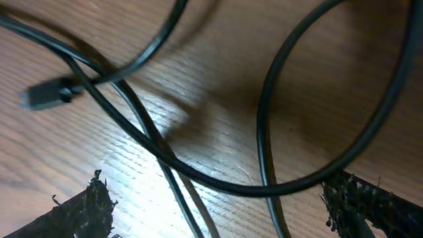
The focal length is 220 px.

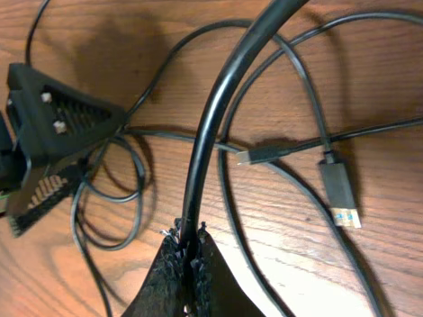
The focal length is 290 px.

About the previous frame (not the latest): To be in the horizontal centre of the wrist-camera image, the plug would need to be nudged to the right.
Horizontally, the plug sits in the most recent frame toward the right.
